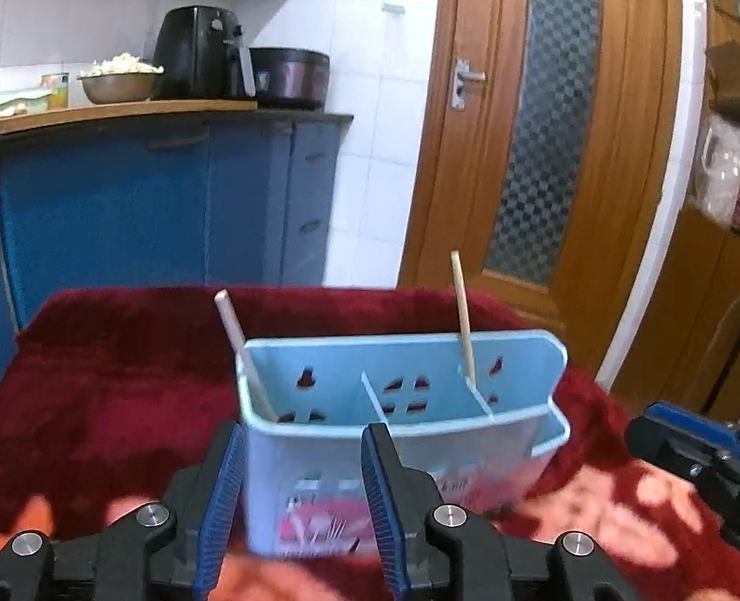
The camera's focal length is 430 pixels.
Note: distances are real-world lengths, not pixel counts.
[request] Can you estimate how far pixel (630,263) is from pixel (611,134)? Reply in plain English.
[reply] Around 445mm.
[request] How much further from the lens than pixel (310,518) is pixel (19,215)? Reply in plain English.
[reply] About 227mm further away.
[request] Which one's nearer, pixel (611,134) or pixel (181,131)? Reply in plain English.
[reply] Pixel (181,131) is closer.
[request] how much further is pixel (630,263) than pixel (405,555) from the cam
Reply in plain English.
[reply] Roughly 1251mm.
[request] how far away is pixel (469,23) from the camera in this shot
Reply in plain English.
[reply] Pixel (469,23) sits about 1192mm away.
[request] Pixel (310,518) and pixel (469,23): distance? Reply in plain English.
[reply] Looks like 1485mm.
